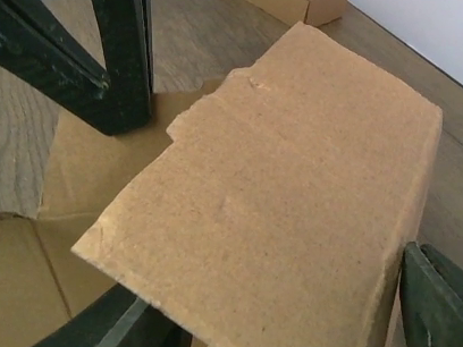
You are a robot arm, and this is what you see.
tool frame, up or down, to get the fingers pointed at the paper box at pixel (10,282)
Down
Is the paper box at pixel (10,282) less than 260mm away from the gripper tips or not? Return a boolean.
True
